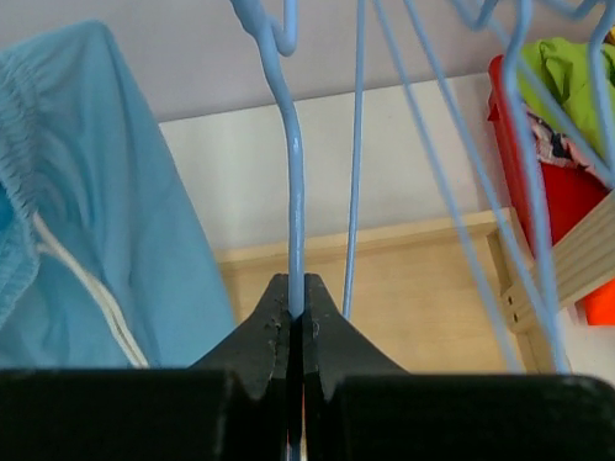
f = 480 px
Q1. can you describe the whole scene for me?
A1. a dark gripper points down past some blue rods, which look like part of a rack, towards a light wooden tray or box on a white surface. light blue fabric with a pale cord hangs on the left. on the right there's a pile of red, bright green and patterned cloth.

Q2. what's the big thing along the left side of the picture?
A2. a piece of light blue fabric with a pale cord

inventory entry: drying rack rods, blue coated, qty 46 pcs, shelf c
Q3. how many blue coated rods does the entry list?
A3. it lists 46 pcs of the blue coated rods.

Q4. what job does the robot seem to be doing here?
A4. hanging up or taking down laundry, by the looks of it

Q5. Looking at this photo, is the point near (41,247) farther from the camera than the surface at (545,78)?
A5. Nope

